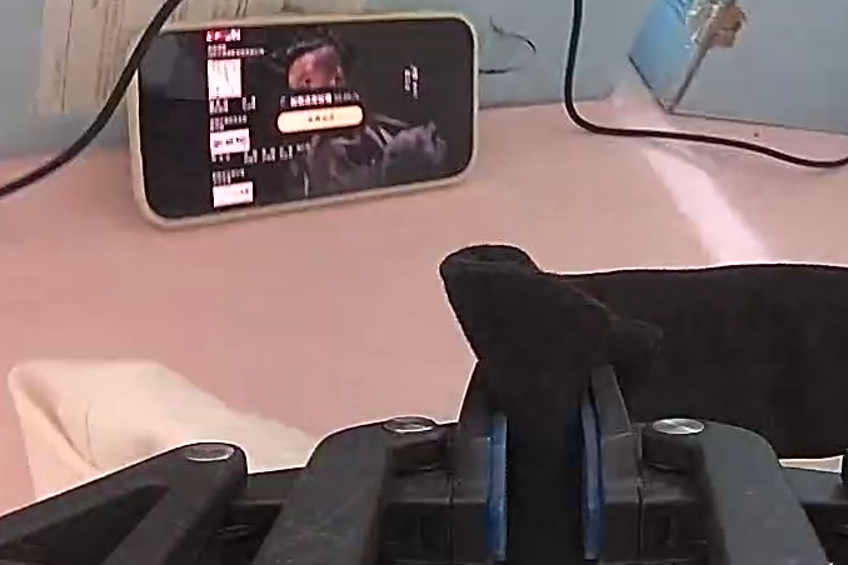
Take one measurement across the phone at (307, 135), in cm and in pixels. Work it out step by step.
Actual span ≈ 7.2 cm
Opposite edges: (294, 18), (315, 203)
Span in pixels = sqrt((315 - 294)^2 + (203 - 18)^2) = 186 px
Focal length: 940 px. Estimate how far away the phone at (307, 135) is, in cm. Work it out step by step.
Depth = focal length * actual span / span in pixels = 940 * 7.2 / 186 = 36.4 cm
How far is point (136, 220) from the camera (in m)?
0.319
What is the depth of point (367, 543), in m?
0.075
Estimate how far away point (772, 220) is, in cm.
47.9
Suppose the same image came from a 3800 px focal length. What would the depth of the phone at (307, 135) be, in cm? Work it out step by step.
Depth = focal length * actual span / span in pixels = 3800 * 7.2 / 186 = 147.1 cm
